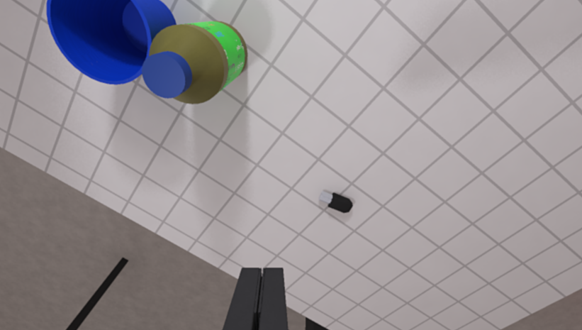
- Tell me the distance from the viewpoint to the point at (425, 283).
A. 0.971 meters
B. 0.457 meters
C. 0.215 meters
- B. 0.457 meters
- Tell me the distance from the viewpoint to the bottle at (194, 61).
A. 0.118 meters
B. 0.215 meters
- B. 0.215 meters
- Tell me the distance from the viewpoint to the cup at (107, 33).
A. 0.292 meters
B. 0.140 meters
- A. 0.292 meters
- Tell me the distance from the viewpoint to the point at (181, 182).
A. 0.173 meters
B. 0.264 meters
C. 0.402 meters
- C. 0.402 meters
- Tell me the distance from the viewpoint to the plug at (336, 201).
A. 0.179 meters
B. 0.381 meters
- B. 0.381 meters
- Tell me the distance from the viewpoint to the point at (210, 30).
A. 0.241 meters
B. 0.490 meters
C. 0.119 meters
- A. 0.241 meters
